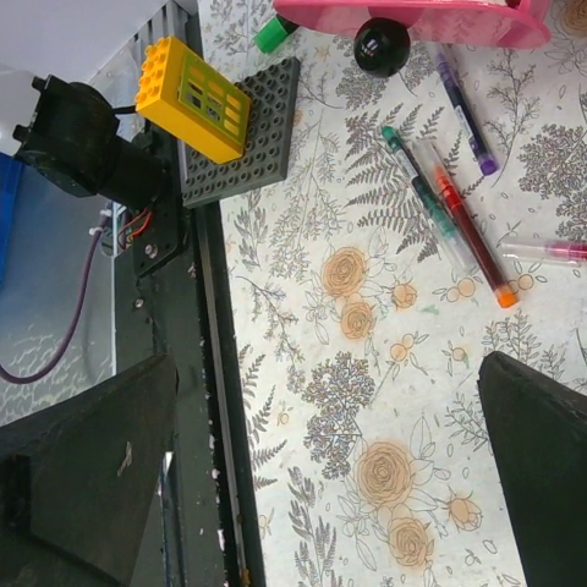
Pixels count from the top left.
### How far should the hand move laterally to line up with the purple pen near 438,58?
Options: 0.081 m left | 0.081 m right
0.081 m right

### Is the marker near 528,250 within a radius of 0.3 m around the gripper fingertips?
Options: Yes | No
Yes

### Sideways adjustment for the green pen near 445,232?
Options: 0.076 m right | 0.076 m left
0.076 m right

### Estimate depth: the green pen near 445,232.
Options: 0.344 m | 0.575 m | 1.602 m | 0.960 m
0.344 m

### How far does the hand have to reach forward to get level with the purple pen near 438,58?
Options: 0.476 m | 0.310 m
0.310 m

